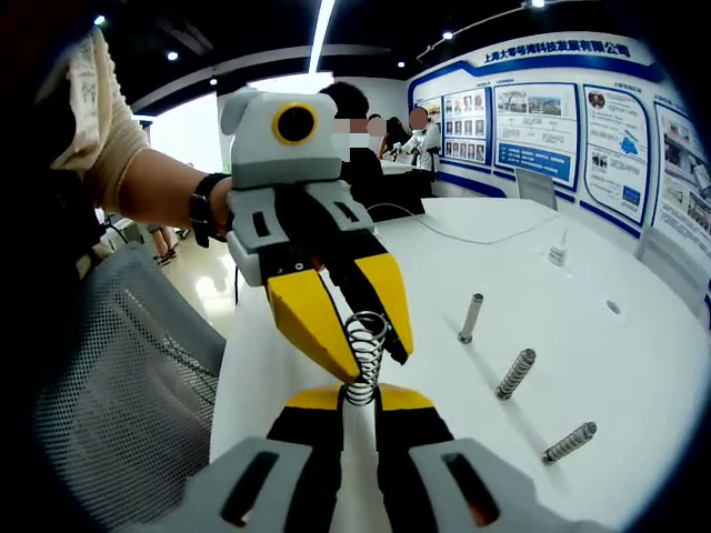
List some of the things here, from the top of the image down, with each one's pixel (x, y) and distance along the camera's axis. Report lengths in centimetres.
- blue white wall poster: [466, 127]; 253.5 cm
- gray mesh chair: [538, 187]; 120.6 cm
- black wristwatch: [202, 223]; 18.4 cm
- small white bottle: [557, 255]; 34.3 cm
- metal bolt: [464, 335]; 22.5 cm

